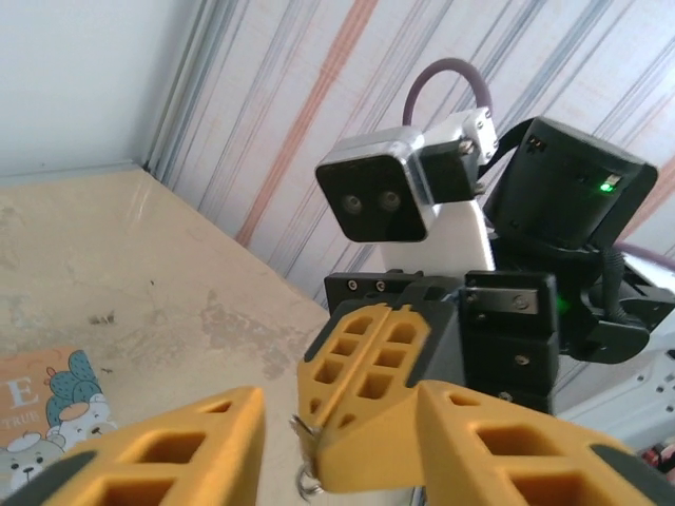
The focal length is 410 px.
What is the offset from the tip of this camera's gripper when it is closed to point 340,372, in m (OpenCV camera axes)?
(0.002, 0.008, 0.047)

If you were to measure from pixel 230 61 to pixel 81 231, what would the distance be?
408 millimetres

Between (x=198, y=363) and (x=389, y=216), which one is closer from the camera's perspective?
(x=389, y=216)

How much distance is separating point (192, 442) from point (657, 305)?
0.947 ft

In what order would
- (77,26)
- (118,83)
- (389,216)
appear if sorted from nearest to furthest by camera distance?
(389,216), (77,26), (118,83)

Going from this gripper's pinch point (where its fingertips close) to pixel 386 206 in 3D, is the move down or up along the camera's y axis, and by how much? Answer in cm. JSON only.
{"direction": "up", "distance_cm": 5.2}

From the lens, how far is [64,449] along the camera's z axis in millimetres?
300

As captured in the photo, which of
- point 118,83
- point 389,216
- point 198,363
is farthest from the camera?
point 118,83

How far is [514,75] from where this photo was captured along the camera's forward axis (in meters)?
0.62

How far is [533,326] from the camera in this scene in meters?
0.16

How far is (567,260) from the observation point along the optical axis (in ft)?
0.71

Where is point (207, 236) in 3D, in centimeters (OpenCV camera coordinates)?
(-22.9, -2.5, 74.7)

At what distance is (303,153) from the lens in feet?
2.51

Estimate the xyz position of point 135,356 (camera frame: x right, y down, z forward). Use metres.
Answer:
(-0.231, 0.124, 0.477)

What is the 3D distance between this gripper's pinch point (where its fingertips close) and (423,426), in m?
0.02

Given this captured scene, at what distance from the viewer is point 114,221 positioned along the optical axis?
647 millimetres

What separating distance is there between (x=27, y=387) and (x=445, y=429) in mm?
371

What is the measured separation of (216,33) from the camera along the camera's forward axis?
0.76 meters

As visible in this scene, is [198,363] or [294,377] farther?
[294,377]

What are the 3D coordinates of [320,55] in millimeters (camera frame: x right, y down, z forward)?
(-23, -337, 707)

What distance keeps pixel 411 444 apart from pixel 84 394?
1.051ft

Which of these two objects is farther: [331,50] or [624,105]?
[331,50]

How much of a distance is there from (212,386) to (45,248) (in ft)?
0.94

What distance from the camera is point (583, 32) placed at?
0.58 m

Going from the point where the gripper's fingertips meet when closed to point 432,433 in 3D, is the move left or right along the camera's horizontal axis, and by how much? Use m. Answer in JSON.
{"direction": "right", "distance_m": 0.018}

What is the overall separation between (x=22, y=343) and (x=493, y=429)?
500mm

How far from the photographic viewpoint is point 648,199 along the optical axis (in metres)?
0.60
